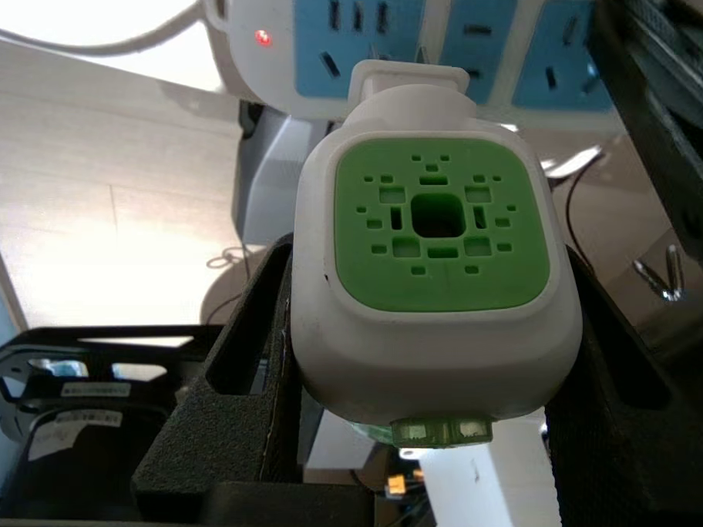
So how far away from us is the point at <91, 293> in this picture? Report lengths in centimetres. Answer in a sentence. The distance between the lens and the point at <91, 293> is 139.3 centimetres.
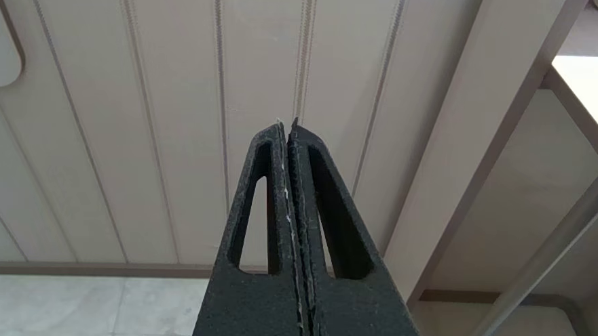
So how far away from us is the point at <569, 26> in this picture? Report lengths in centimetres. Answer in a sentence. The distance between the lens and the point at <569, 26> is 41.6 centimetres.
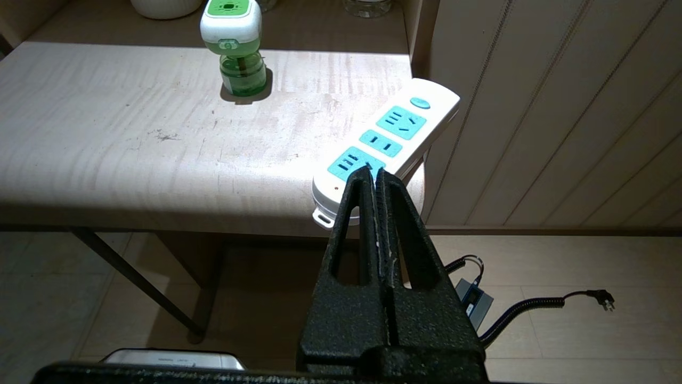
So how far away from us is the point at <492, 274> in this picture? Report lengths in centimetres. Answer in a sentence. The distance between the lens and the point at <492, 274> is 103.4 centimetres.
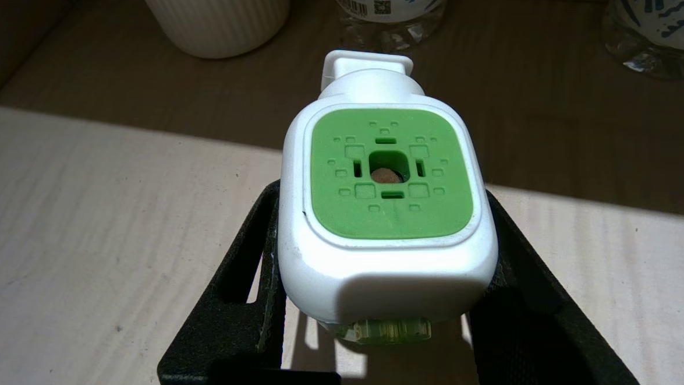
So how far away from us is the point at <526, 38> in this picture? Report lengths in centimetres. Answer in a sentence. The distance between the lens and the point at <526, 38> is 23.5 centimetres.
